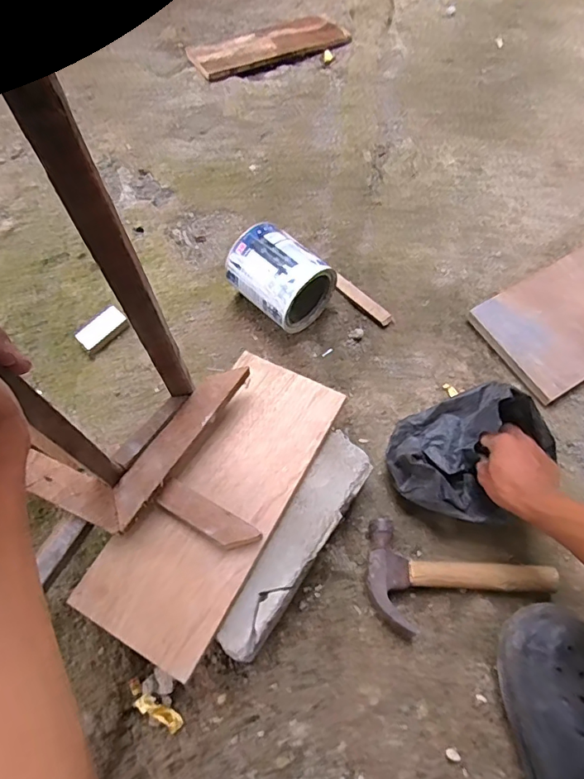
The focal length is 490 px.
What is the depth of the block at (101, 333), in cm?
75.3
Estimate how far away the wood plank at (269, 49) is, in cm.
106.6
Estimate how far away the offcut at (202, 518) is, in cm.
51.7
